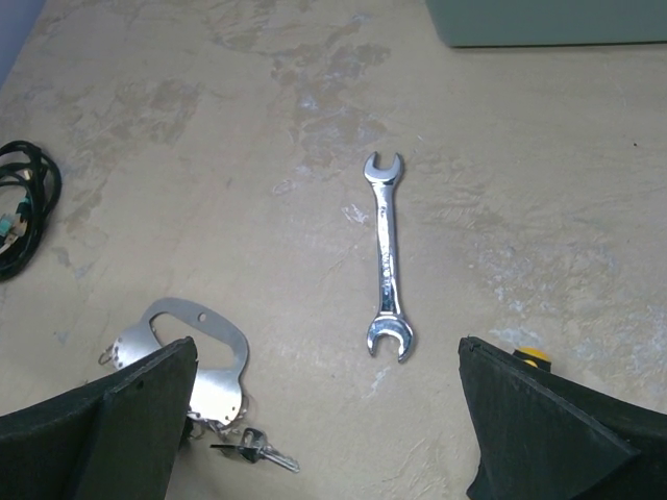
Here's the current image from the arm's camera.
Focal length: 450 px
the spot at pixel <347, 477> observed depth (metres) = 0.31
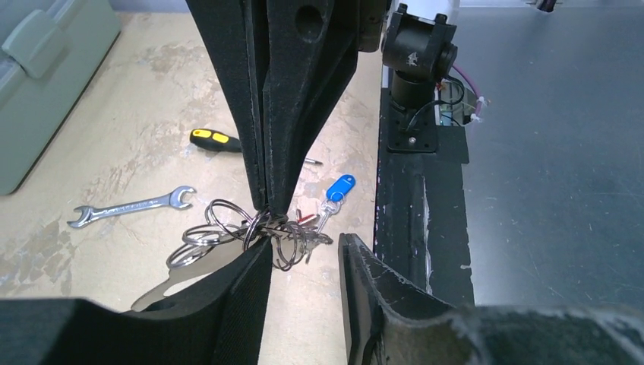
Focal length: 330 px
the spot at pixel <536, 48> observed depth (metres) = 0.56
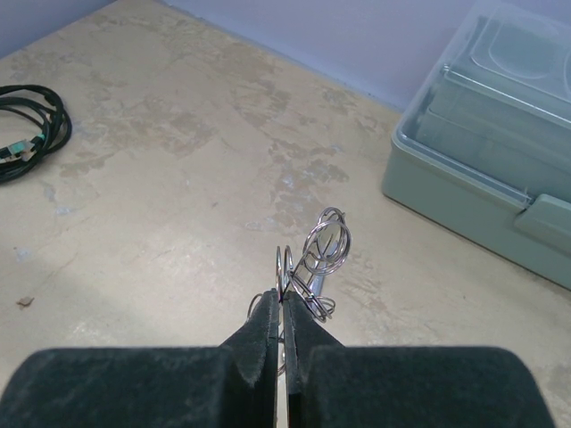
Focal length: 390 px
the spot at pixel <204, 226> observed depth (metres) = 0.50
